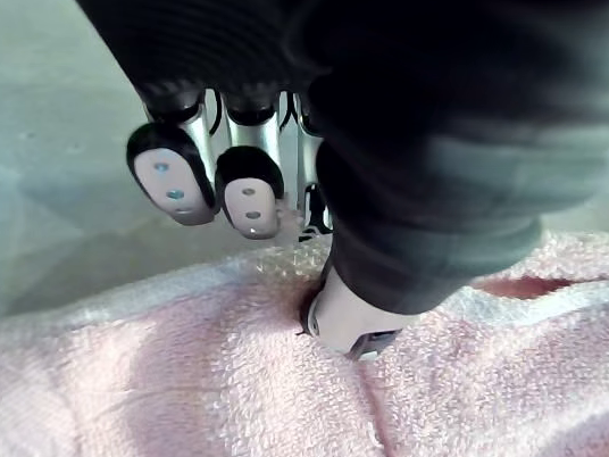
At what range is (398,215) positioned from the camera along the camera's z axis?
0.212 ft

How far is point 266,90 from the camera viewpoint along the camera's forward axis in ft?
0.270

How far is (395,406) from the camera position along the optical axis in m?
0.107

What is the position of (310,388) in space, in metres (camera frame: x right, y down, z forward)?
(0.002, 0.051, 0.109)

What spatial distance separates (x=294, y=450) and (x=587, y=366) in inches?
3.76

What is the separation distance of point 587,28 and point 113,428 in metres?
0.145

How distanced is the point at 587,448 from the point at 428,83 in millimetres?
127

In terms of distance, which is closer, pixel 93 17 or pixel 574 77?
pixel 574 77

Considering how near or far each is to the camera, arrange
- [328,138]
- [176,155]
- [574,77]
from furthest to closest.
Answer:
[176,155]
[328,138]
[574,77]

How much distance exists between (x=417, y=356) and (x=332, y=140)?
0.260ft

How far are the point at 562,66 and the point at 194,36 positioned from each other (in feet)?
0.199

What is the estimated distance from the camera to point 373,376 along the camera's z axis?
0.110 meters

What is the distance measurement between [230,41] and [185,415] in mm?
104

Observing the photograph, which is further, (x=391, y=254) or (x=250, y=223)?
(x=250, y=223)

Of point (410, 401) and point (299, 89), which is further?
point (410, 401)

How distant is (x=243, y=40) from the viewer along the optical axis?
0.217 feet

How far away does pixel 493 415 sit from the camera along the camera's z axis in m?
0.105

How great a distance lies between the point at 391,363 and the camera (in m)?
0.110

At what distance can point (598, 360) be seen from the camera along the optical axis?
10.9 cm

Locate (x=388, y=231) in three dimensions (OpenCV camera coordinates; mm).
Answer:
(16, 1, 67)

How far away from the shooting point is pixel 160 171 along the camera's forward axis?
0.105m

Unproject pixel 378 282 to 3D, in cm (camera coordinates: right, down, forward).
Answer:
(1.7, 1.2, 7.8)

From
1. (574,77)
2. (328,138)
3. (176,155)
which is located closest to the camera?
(574,77)
